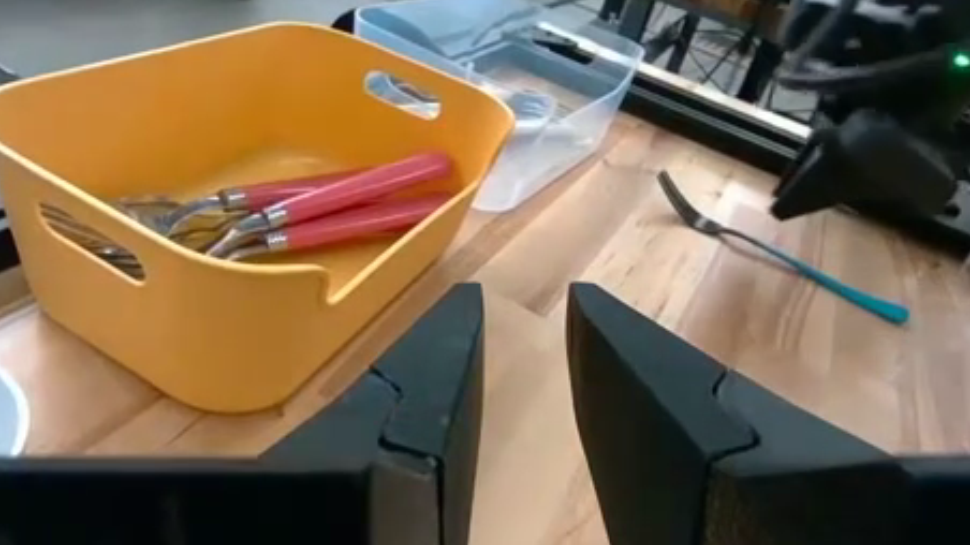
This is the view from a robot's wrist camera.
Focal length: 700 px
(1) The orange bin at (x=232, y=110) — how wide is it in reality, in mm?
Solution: around 205 mm
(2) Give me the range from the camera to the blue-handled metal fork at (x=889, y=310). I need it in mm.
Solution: around 426 mm
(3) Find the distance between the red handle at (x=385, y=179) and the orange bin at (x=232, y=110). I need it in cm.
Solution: around 8.7 cm
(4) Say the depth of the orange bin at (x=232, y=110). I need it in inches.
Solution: around 14.0 in
